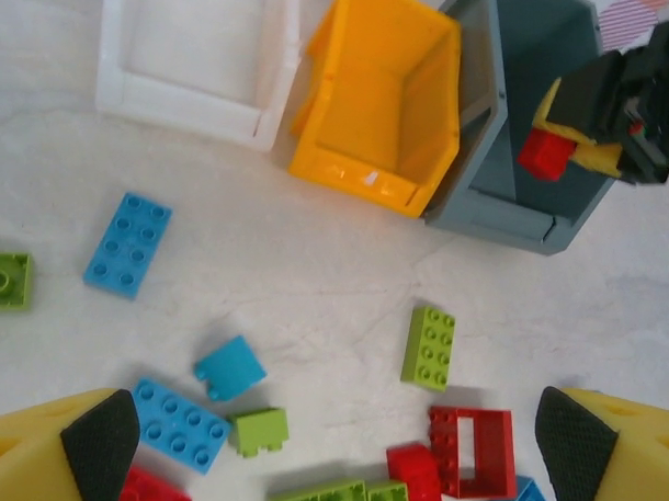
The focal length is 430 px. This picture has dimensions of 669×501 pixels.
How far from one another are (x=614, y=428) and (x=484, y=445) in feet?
1.071

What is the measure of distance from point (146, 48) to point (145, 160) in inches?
3.76

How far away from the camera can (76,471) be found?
0.237 feet

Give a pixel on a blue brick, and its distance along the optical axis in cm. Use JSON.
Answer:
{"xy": [127, 245], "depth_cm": 27.1}

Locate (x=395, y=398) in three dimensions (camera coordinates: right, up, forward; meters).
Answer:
(0.049, -0.119, 0.344)

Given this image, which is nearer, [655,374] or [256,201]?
[256,201]

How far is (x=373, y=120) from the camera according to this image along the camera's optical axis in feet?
1.348

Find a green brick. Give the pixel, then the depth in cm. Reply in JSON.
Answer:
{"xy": [428, 348], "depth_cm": 34.5}

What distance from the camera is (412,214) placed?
0.362m

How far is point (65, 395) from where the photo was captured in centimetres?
25.1

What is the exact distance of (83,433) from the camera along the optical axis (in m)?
0.075

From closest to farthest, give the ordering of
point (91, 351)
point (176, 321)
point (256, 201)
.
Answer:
point (91, 351) < point (176, 321) < point (256, 201)

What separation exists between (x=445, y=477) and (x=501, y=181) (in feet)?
0.991

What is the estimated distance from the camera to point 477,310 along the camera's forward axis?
40.7 centimetres

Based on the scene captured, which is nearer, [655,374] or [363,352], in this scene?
[363,352]

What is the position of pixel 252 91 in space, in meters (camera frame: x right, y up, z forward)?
(-0.069, 0.134, 0.360)

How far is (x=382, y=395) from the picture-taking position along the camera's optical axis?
34.0 centimetres

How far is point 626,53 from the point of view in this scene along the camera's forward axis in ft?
0.929

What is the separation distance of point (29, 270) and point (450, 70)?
34.3cm

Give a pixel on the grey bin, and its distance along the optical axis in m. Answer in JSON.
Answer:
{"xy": [505, 215], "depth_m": 0.376}
